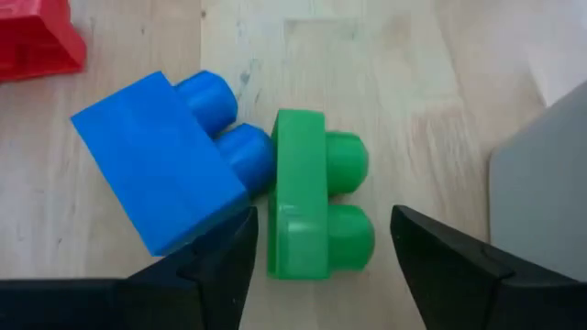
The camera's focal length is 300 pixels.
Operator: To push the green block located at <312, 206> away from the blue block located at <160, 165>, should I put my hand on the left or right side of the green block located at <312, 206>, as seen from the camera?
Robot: Left.
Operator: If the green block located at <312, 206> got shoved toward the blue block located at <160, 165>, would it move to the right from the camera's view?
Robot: No.
